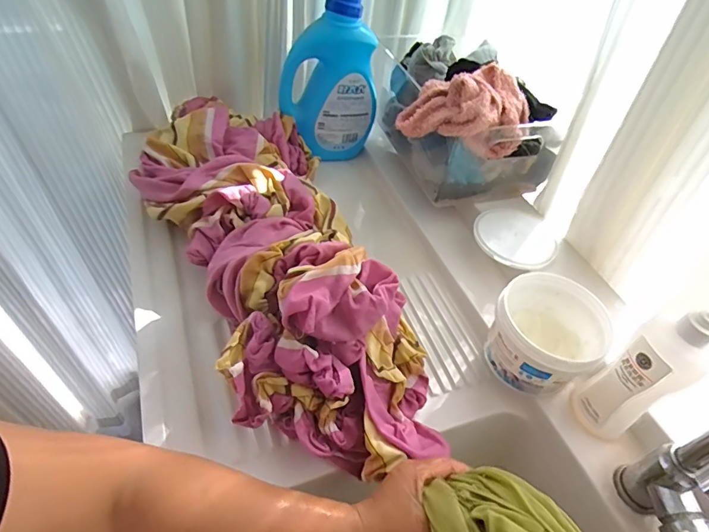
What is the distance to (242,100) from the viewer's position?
946 mm

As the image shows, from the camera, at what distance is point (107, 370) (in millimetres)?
1277

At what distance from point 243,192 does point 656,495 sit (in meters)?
0.565

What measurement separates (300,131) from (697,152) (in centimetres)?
57.4

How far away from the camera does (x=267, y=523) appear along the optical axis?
1.113 ft

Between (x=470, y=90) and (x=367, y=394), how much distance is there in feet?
1.298

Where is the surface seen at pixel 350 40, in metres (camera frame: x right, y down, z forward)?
(-0.007, -0.376, 0.738)

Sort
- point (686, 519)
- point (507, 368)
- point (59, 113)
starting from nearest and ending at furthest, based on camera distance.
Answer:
1. point (686, 519)
2. point (507, 368)
3. point (59, 113)

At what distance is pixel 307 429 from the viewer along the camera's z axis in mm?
443

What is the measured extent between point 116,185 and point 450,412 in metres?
0.743

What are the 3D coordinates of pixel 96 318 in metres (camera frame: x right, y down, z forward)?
(-0.628, 0.127, 1.075)

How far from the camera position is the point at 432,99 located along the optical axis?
1.985 ft

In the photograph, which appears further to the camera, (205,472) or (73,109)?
(73,109)

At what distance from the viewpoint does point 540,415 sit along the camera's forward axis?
0.526 meters

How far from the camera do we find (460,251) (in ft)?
2.343

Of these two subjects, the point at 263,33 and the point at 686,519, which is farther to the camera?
the point at 263,33

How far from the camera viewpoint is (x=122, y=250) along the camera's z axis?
0.952m

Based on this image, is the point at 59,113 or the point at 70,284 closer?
the point at 59,113

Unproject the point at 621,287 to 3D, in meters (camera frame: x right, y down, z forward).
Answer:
(0.365, 0.029, 0.604)

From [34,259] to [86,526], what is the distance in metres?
0.763

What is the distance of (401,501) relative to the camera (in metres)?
0.372

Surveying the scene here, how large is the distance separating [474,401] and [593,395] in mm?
131

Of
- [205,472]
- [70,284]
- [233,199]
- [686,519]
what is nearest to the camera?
[205,472]
